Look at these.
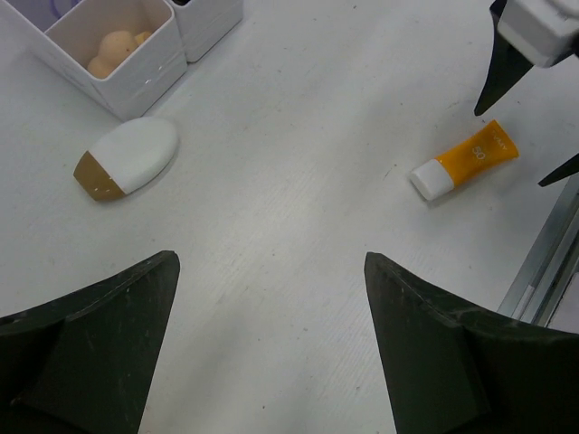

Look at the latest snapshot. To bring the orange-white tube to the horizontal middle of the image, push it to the left.
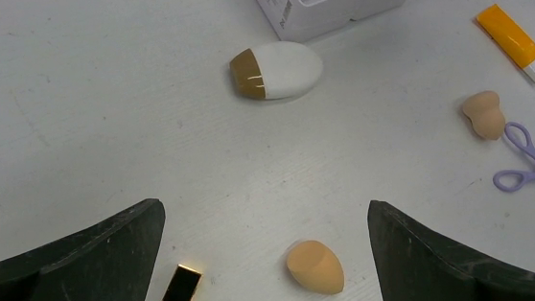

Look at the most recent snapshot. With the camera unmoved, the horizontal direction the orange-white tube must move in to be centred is left.
